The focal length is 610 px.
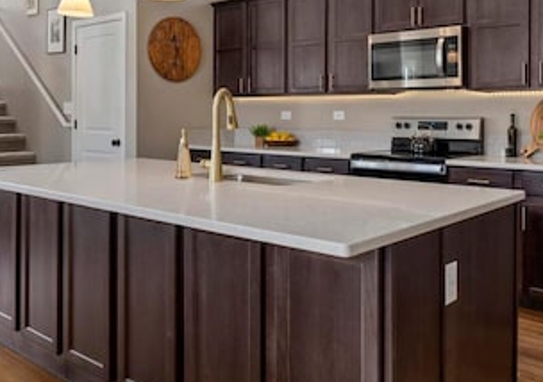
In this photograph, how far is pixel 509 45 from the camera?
12.5ft

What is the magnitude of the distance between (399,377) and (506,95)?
303 cm

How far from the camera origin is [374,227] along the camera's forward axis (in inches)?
63.4

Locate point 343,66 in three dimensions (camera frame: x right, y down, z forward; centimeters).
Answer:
(58, -99, 473)

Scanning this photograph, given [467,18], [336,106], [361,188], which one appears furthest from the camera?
[336,106]

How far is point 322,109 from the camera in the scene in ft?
17.3

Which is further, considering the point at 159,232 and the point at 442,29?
the point at 442,29

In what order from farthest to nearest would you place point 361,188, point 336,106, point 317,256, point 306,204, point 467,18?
point 336,106 > point 467,18 > point 361,188 > point 306,204 > point 317,256

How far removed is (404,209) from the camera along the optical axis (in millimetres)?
1887

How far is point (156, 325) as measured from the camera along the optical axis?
226 centimetres

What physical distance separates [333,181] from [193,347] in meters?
0.95

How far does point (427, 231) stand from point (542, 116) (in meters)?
2.70

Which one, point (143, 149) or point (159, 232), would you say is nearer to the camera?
point (159, 232)

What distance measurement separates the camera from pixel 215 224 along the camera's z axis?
5.79 ft

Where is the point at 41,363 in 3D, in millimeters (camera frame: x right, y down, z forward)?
(-1051, 785, 2945)

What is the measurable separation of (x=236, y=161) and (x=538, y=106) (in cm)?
249

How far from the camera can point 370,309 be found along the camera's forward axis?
161 cm

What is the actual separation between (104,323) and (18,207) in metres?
0.86

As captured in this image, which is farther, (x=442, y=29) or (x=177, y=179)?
(x=442, y=29)

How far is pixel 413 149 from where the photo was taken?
4.43 m

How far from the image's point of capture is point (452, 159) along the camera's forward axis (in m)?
3.90

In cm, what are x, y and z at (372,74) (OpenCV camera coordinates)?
(77, -89, 448)

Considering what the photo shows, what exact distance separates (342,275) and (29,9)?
19.9 feet
